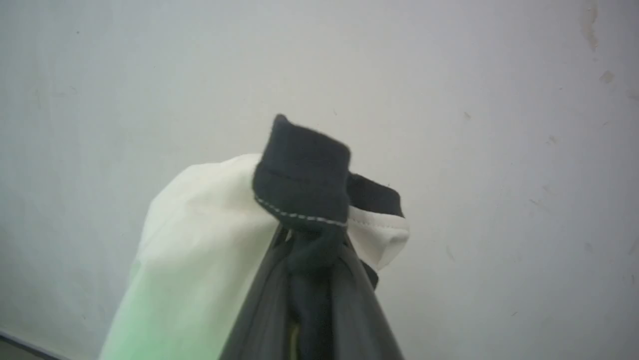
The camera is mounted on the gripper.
Where along the depth axis is the pale wall at (499, 100), counting from the camera?
33.3 cm

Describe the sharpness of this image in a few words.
Soft and slightly blurry.

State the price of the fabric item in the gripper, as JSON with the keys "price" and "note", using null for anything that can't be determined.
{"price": null, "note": "The price can't be told from the photo."}

how much deeper in the frame is the spot at pixel (165, 95) than the spot at pixel (480, 85)
10.0 cm

What distance is the spot at pixel (485, 251) from the camera at?
37.4 cm

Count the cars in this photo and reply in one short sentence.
There are no cars in this photo.

